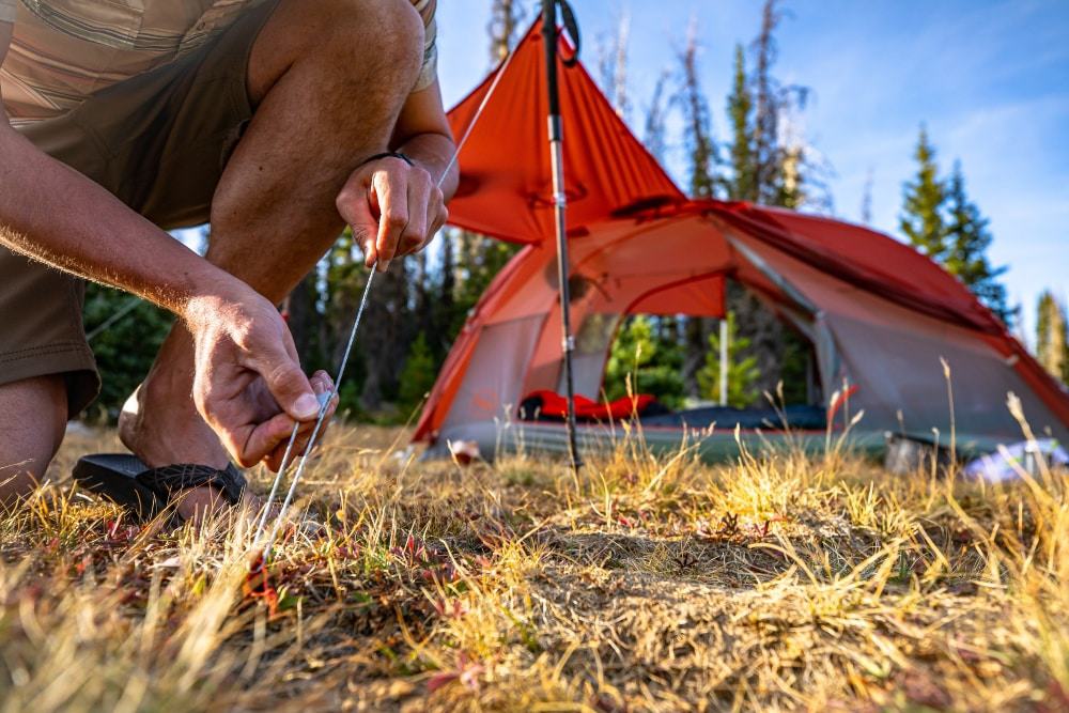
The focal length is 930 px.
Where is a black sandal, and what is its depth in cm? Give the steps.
Position in the image: (151, 481)
Opposite edges: (74, 477), (243, 485)
Size in pixels = √((243 − 74)² + (485 − 477)²) = 169 px
Physical size ≈ 23.0 cm
Depth = focal length × physical size ÷ size in pixels = 930 × 23.0 ÷ 169 = 126.6 cm
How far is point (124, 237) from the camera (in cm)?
101.5
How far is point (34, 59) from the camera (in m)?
1.321
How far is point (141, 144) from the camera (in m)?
1.447
